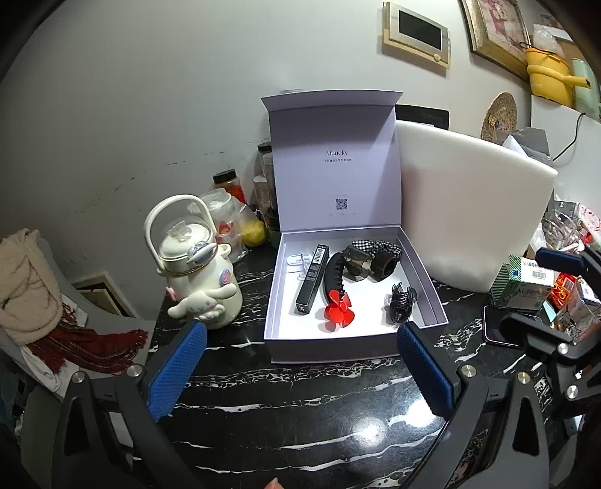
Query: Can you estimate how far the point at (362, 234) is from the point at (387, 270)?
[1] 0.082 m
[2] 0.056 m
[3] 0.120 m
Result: 1
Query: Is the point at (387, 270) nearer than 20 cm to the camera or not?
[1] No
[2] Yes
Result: 1
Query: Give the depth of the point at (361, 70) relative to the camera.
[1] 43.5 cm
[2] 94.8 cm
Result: 1
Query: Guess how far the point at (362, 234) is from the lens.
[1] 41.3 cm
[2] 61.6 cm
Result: 1
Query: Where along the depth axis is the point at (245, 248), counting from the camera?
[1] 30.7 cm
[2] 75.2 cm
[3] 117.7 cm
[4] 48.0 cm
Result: 4
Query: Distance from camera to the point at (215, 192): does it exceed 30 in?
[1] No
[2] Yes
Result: 1
